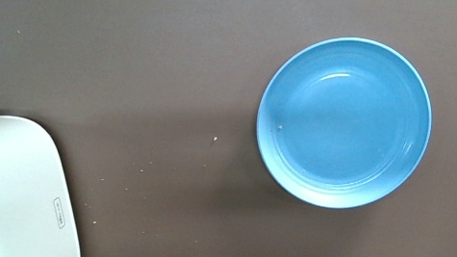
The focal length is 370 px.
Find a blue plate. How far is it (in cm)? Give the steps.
Position in the image: (345, 122)
Opposite edges: (256, 123), (431, 123)
Apparent size = 431 - 256 = 175 px
Real size ~ 19.9 cm
Depth = focal length * real size / apparent size = 370 * 19.9 / 175 = 42.1 cm
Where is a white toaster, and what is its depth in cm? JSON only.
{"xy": [3, 223], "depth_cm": 35.0}
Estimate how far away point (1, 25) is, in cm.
42.8
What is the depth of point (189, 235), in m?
0.497
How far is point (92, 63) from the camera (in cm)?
43.7
